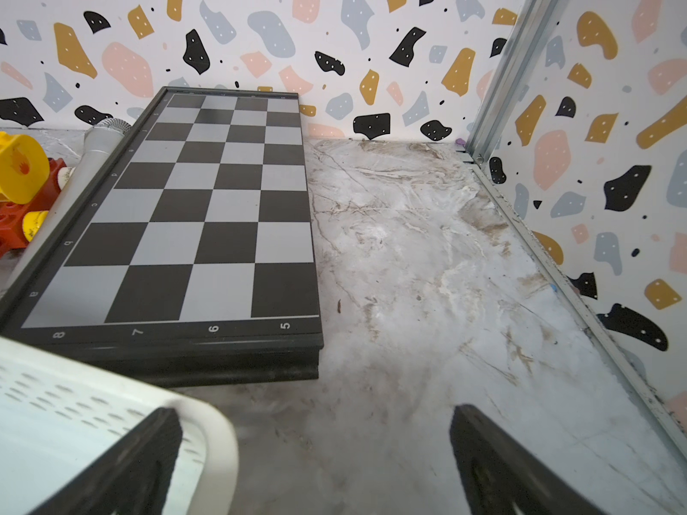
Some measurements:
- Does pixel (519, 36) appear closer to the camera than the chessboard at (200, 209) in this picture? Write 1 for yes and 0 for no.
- 0
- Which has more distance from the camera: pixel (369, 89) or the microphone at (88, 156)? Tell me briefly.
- Pixel (369, 89), by depth.
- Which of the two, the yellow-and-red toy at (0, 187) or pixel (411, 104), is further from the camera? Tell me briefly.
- Looks like pixel (411, 104).
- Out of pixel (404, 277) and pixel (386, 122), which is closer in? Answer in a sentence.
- Pixel (404, 277) is nearer the lens.
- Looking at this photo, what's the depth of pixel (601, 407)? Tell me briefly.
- Maybe 8.0 in.
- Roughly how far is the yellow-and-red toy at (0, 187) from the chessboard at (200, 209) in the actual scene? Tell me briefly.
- Roughly 5.7 in.
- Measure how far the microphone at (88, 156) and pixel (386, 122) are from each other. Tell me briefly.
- Straight line: 14.5 in.
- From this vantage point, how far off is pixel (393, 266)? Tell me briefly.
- Around 10.1 in.
